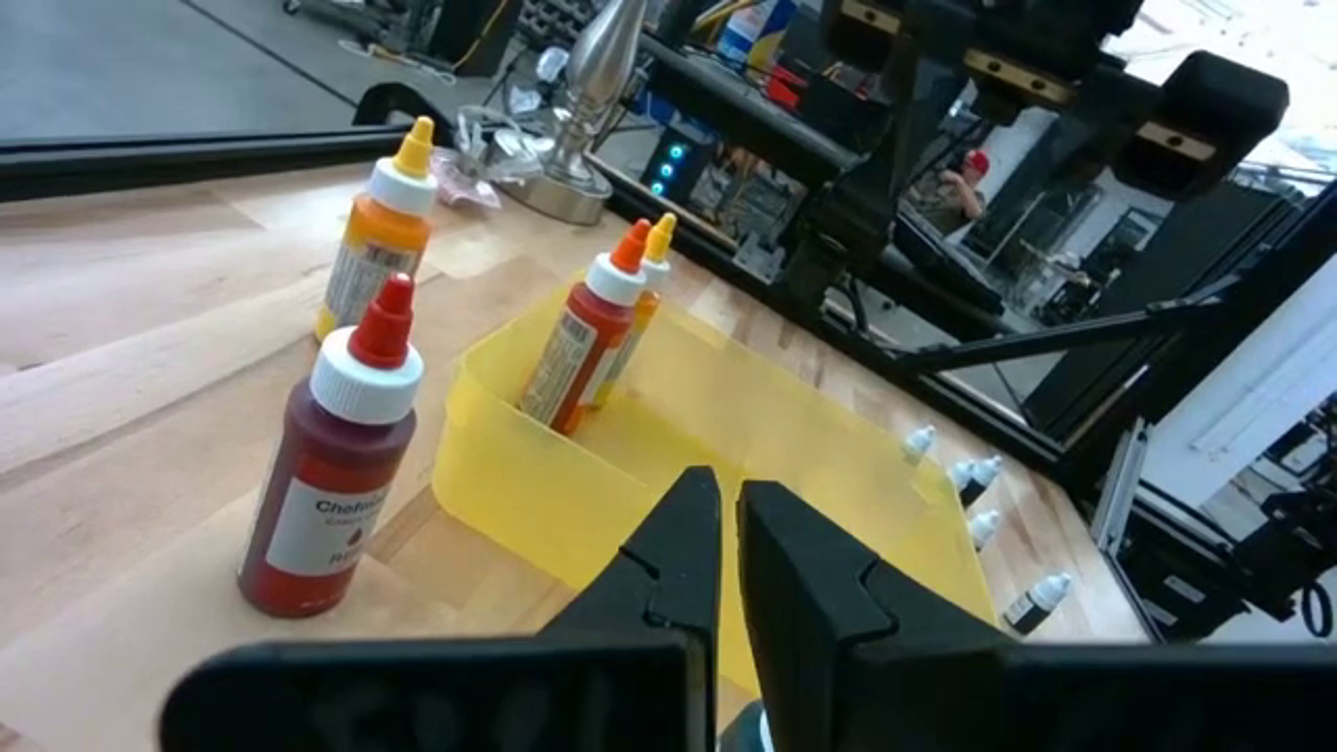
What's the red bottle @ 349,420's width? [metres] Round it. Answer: 0.03 metres
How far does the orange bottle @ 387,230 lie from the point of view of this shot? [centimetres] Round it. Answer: 31 centimetres
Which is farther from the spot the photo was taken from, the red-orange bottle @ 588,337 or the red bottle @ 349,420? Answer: The red-orange bottle
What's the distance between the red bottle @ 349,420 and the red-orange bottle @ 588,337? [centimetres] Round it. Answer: 16 centimetres
